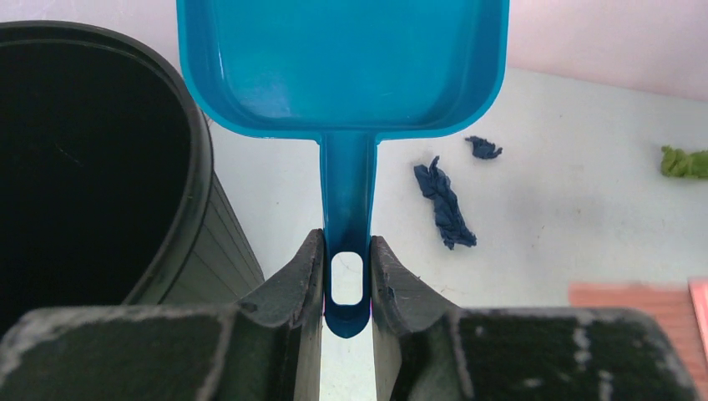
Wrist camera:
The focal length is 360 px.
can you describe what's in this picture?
a gripper is holding a blue dustpan by its handle above a white surface. a few crumpled scraps, blue and green, are lying around, and there's a big dark bin on the left. something pinkish with stripes is partly visible at the lower right.
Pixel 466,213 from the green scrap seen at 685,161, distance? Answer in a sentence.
The distance from pixel 466,213 to the green scrap seen at 685,161 is 29.5 centimetres.
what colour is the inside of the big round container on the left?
it's black.
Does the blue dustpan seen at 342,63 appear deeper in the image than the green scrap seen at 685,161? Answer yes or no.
no
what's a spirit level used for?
checking if something is level
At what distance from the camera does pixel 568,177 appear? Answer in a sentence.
As far as I can tell, pixel 568,177 is 48.5 centimetres from the camera.
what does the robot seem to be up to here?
cleaning up scraps
